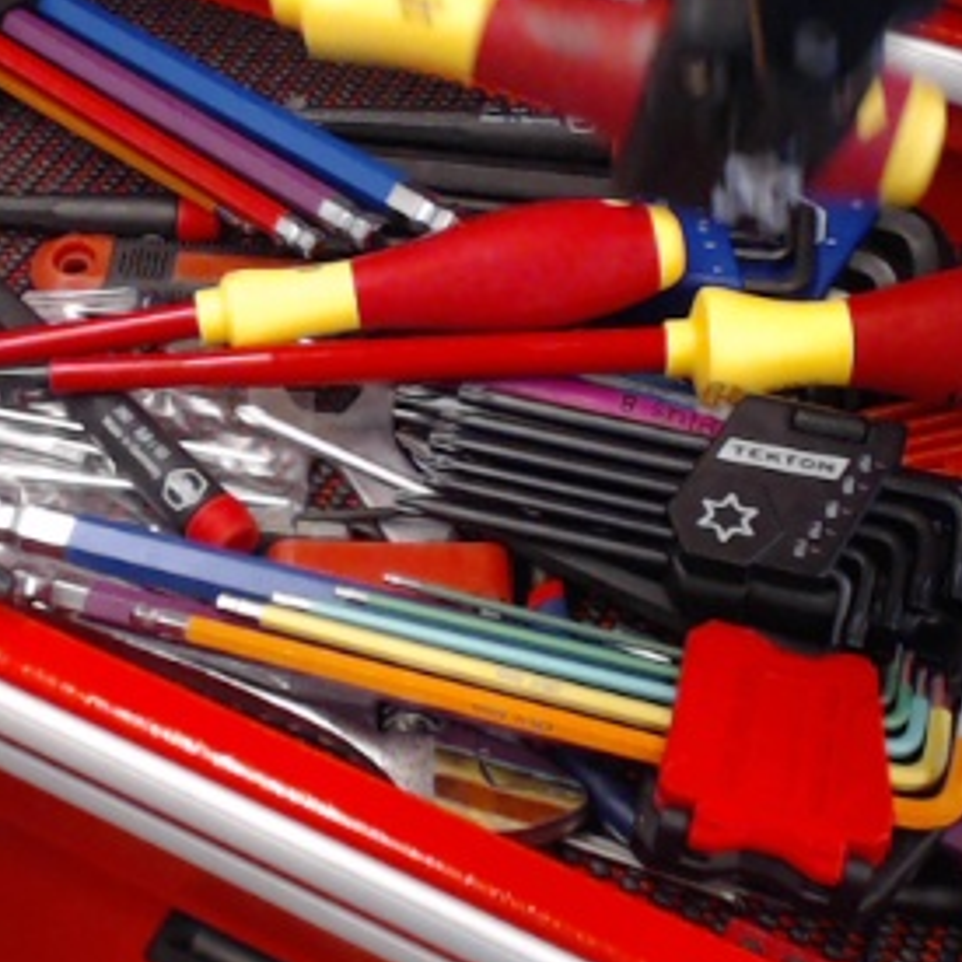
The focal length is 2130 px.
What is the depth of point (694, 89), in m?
0.294
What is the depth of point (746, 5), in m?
0.287
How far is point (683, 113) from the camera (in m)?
0.298
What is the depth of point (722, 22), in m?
0.286
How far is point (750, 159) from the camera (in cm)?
27.9
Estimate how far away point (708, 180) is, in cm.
32.4
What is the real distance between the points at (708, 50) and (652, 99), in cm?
1.5
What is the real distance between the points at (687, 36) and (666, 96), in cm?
1.3
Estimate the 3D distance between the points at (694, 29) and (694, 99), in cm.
1.3
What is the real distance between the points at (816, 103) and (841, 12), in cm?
1.5
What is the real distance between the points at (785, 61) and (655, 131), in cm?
4.1
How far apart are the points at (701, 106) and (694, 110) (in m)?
0.001
